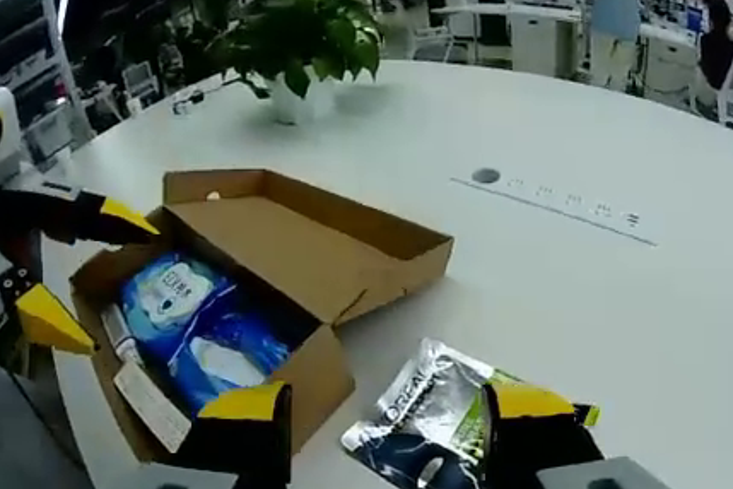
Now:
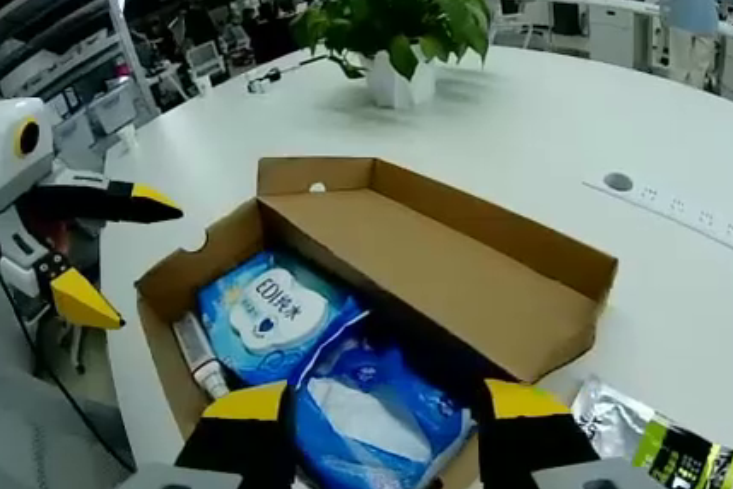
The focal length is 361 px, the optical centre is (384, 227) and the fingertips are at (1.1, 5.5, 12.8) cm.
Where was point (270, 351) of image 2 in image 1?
[168, 324]
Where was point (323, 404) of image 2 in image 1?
[200, 356]
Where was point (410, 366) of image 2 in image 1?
[266, 327]
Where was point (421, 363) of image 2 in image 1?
[272, 324]
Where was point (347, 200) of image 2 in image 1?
[235, 205]
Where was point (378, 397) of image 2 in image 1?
[242, 351]
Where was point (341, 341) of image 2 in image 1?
[219, 312]
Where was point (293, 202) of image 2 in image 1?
[191, 208]
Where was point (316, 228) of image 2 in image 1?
[206, 228]
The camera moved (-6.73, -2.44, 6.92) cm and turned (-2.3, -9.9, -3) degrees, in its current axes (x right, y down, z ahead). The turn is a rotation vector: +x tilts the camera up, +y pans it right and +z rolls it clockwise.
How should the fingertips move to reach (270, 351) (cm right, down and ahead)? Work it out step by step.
Same point in image 1: (168, 324)
Lens distortion: too large to triangulate
Depth: about 24.6 cm
Right of the camera: about -8.4 cm
Down from the camera: about 9.2 cm
Offset = (right, down, depth) - fingertips = (-8.4, 9.2, 24.6) - (1.1, 5.5, 12.8) = (-9.5, 3.7, 11.8) cm
Would closing now pinch that exact spot? no
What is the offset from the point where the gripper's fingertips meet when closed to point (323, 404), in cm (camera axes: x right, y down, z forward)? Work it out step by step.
Same point in image 1: (200, 356)
Lens distortion: noticeable, but triangulation still works here
Without the rotation = (200, 356) rotated by (2.3, 9.9, 3) degrees = (269, 324)
Parallax in y = 324 - 404 = -80 px
Pixels from centre = 324 - 227 = 97 px
Depth = (focal length * move down - pixels from centre * move ahead) / parallax = (361 * (-2.44) - 97 * 6.92) / (-80) = (-880.84 - 671.24) / (-80) = -1552.08 / (-80) = 19.4 cm
Right of the camera: about -3.6 cm
Down from the camera: about 10.5 cm
Offset = (right, down, depth) - fingertips = (-3.6, 10.5, 19.4) - (1.1, 5.5, 12.8) = (-4.7, 5.0, 6.6) cm
Would closing now pinch that exact spot? no
